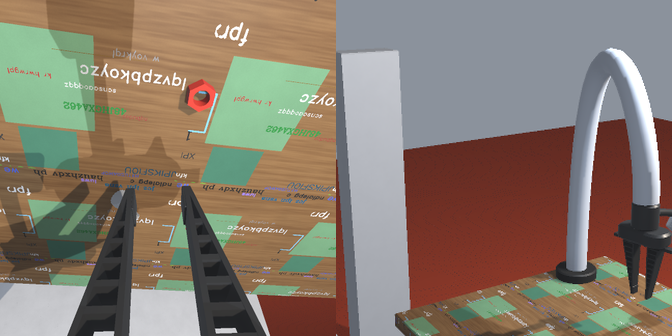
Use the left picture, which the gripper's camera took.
Check whether the end effector's approach axis comes within 2cm of the nut @ (204, 101).
no

Determine the axial distance between the fingertips and the nut @ (204, 101). (Unit: cm)
Roughly 8.5cm.

